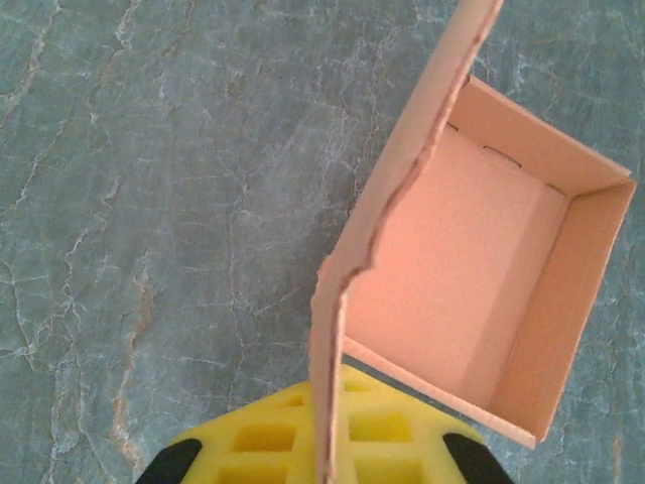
**What's the as-the-crow-flies distance from the spot at pixel (354, 50) to the spot at pixel (67, 80)?
A) 25.7 centimetres B) 16.5 centimetres**
B)

**does the camera sit more than 38 centimetres from the spot at pixel (263, 320)
A) No B) Yes**
A)

**The spot at pixel (621, 352) closer than 40 centimetres to the lens?
A) Yes B) No**
A)

**Please tell me the depth of the spot at pixel (67, 80) as seen from the camera.
A) 21.5 centimetres B) 14.9 centimetres C) 10.4 centimetres**
A)

**What's the depth of the spot at pixel (161, 218) in this frame?
A) 32.1 centimetres B) 20.9 centimetres**
B)

**Give me the range from the camera to the spot at pixel (354, 50).
A) 48.1 centimetres B) 12.2 centimetres C) 6.1 centimetres D) 24.2 centimetres**
D)

**Do you think the spot at pixel (316, 126) or the spot at pixel (61, 443) is closer to the camera?
A) the spot at pixel (61, 443) B) the spot at pixel (316, 126)**
A)

